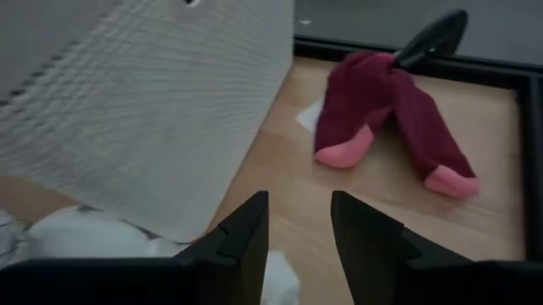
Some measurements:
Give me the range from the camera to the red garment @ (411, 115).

24.7 centimeters

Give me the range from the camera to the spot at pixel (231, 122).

24.3 centimeters

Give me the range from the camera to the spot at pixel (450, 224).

22.7 centimeters

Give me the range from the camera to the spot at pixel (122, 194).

16.0 centimeters

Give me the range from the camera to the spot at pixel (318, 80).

33.2 centimeters

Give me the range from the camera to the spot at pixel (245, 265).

6.4 centimeters

